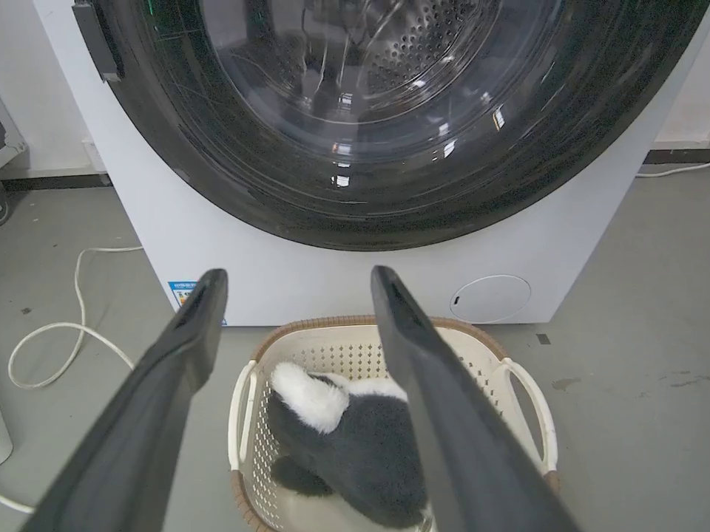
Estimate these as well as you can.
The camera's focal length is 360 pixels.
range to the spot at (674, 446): 51.3 centimeters
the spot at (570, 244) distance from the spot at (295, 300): 38.3 centimeters
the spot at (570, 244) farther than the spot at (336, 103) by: 10.8 centimeters
